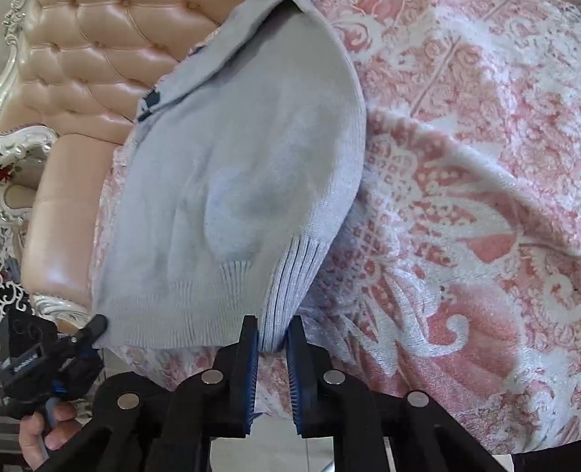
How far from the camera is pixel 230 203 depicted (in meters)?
0.184

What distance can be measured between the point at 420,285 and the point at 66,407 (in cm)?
30.6

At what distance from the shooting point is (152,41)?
0.442 metres

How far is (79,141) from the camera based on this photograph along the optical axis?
633 millimetres

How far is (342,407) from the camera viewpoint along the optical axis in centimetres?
6.5

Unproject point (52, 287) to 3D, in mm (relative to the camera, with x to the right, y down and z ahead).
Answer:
(-614, 126, 499)

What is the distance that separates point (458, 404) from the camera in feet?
0.273

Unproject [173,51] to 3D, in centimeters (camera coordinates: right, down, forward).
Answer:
(-25.9, -43.3, 48.4)

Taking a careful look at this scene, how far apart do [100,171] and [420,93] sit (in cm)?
84.4

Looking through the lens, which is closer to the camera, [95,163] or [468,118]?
[468,118]

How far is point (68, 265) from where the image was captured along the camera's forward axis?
53.7 centimetres

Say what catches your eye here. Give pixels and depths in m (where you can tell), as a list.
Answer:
- bed [475,194]: 0.096 m
- headboard [104,33]

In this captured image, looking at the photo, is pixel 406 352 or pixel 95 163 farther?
pixel 95 163

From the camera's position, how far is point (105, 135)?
25.98 inches

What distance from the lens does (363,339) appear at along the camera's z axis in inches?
4.68

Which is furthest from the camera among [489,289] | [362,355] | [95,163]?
[95,163]

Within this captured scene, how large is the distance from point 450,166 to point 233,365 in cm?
12.0

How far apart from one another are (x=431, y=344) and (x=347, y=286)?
4.9cm
